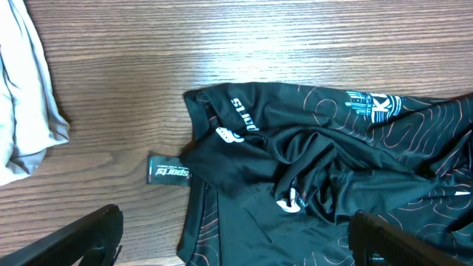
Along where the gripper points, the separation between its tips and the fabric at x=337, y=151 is 0.154 meters.
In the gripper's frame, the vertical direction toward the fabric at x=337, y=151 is down.
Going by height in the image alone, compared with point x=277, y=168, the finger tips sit lower.
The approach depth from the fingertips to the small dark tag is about 0.131 meters.
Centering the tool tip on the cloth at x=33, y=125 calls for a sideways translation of 0.161 meters to the left.
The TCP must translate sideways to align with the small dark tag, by 0.070 meters to the left.
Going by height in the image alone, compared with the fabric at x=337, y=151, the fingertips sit lower.
